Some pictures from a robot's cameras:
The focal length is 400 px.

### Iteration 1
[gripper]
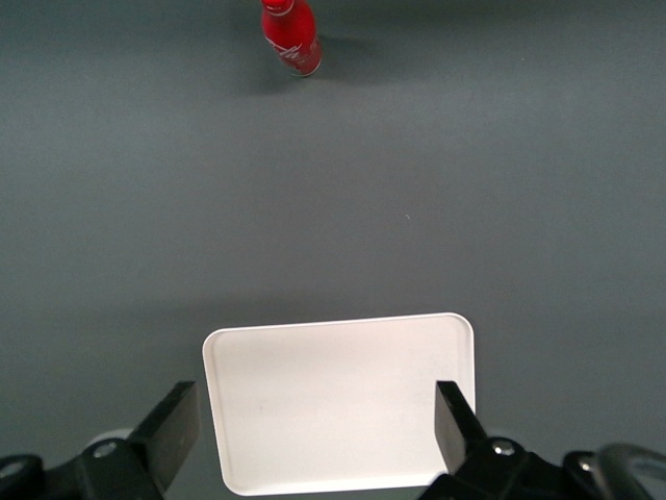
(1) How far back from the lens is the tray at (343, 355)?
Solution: The picture puts the tray at (343, 355) at a depth of 567 millimeters.
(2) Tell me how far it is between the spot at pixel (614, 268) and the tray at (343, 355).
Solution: The spot at pixel (614, 268) and the tray at (343, 355) sit about 395 millimeters from each other.
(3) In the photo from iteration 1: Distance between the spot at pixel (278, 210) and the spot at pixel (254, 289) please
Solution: The spot at pixel (254, 289) lies at a distance from the spot at pixel (278, 210) of about 114 millimeters.

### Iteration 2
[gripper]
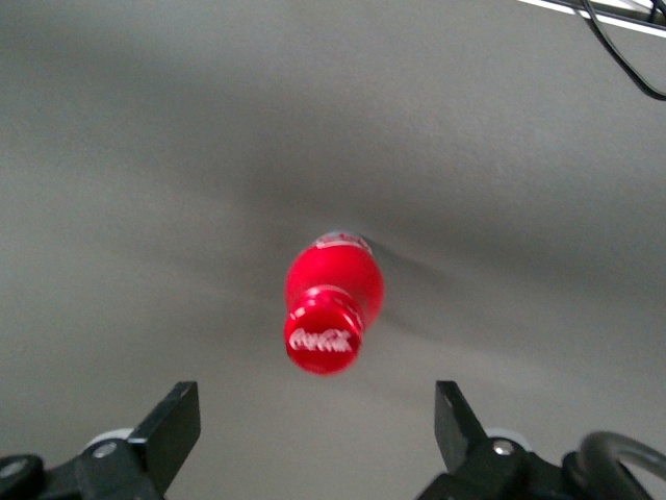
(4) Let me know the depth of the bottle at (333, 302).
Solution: Measured from the camera, the bottle at (333, 302) is 144 millimeters away.
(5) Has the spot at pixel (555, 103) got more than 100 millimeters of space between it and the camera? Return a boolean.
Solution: True
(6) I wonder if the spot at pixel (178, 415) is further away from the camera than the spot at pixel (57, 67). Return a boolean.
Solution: False

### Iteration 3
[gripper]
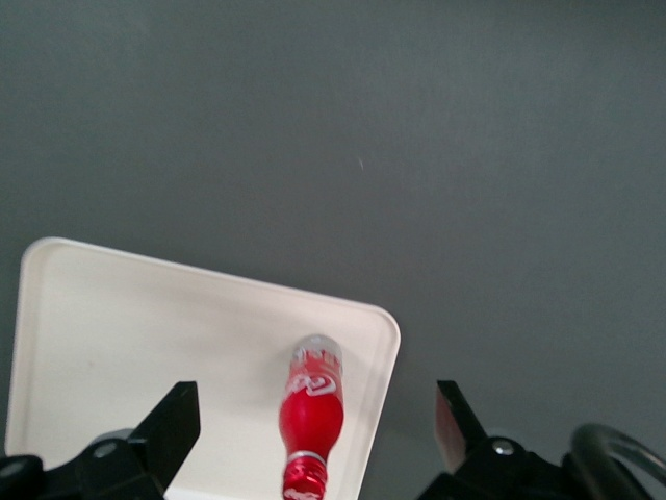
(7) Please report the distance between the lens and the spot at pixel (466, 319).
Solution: From the look of it, the spot at pixel (466, 319) is 425 millimeters from the camera.
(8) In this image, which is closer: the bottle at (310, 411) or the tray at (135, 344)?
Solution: Of the bottle at (310, 411) and the tray at (135, 344), the lower depth value goes to the bottle.
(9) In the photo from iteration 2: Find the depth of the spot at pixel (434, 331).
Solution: From the lens, the spot at pixel (434, 331) is about 322 millimeters away.
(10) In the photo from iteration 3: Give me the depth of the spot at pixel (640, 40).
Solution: Seen from the camera, the spot at pixel (640, 40) lies at a depth of 383 millimeters.
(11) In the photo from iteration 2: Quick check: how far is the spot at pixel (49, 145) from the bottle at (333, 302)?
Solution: As the crow flies, the spot at pixel (49, 145) to the bottle at (333, 302) is 299 millimeters.
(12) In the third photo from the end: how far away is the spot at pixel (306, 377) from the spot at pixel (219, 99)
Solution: The vector from the spot at pixel (219, 99) to the spot at pixel (306, 377) has a length of 396 millimeters.
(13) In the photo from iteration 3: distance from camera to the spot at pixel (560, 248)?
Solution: From the look of it, the spot at pixel (560, 248) is 416 millimeters from the camera.
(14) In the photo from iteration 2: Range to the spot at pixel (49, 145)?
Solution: Measured from the camera, the spot at pixel (49, 145) is 312 millimeters away.
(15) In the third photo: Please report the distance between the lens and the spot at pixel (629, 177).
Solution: Relative to the camera, the spot at pixel (629, 177) sits at a depth of 406 millimeters.
